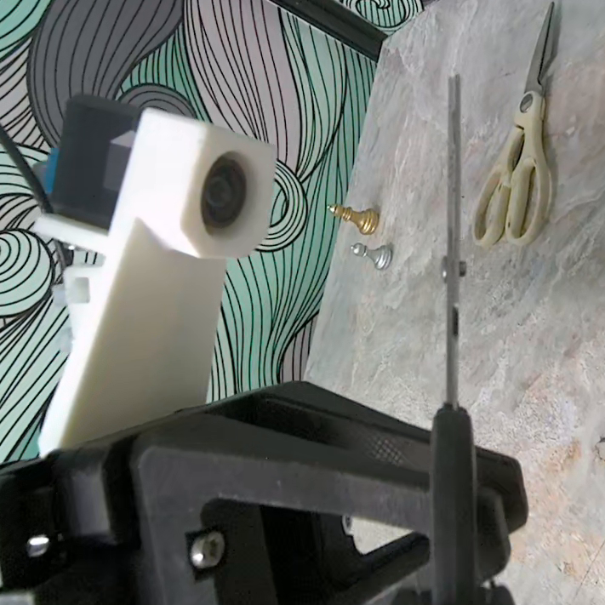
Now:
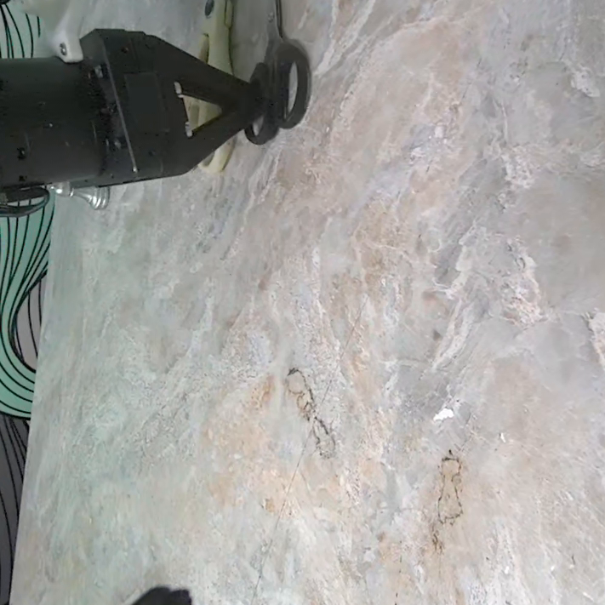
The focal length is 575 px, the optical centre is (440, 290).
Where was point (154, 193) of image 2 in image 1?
[442, 259]
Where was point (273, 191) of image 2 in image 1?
[587, 266]
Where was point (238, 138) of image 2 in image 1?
[546, 216]
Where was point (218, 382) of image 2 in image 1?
[508, 441]
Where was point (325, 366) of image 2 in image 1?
out of view
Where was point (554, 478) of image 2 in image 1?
out of view
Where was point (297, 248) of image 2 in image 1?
out of view
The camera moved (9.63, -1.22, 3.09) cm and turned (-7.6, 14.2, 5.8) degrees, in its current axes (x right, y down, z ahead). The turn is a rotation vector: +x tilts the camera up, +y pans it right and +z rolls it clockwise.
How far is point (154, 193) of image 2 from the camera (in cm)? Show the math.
Match in image 1: (442, 259)
Lens distortion: small, but non-square pixels can throw off triangulation
Depth ≈ 44.4 cm
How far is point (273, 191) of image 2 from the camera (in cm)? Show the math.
Match in image 1: (587, 266)
Lens distortion: small
Without the rotation = (587, 266) rotated by (7.6, -14.2, -5.8) degrees = (436, 183)
Disparity in x = 436 - 273 = 163 px
Pixels from centre = 436 - 440 = -4 px
Depth = (focal length × move right - pixels from centre × move ahead) / disparity = (575 × 9.63 - (-4) × 3.09) / 163 = (5537.25 - (-12.36)) / 163 = 5549.61 / 163 = 34.0 cm
